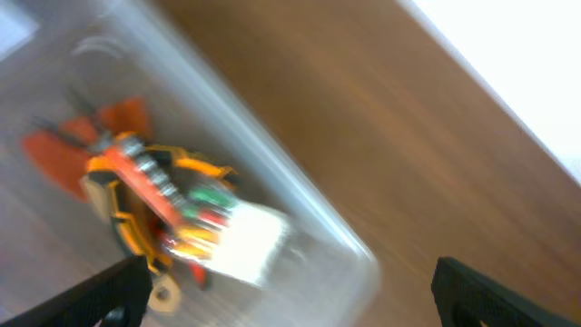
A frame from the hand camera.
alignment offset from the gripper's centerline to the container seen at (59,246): left: 19.4 cm / down: 9.6 cm
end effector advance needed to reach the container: 12.2 cm
